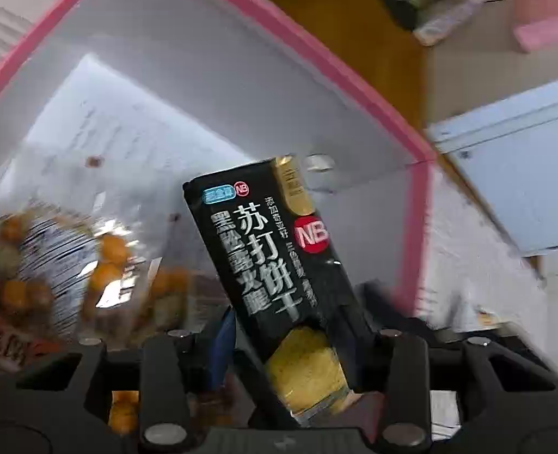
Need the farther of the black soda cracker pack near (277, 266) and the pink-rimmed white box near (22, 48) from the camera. The black soda cracker pack lies farther out.
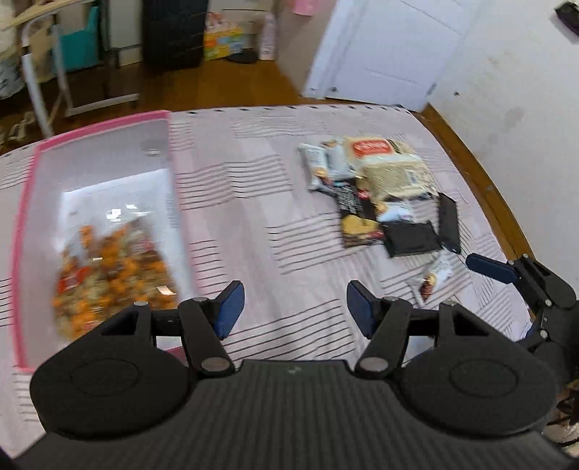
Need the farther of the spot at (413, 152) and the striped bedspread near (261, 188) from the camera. The spot at (413, 152) lies farther out.
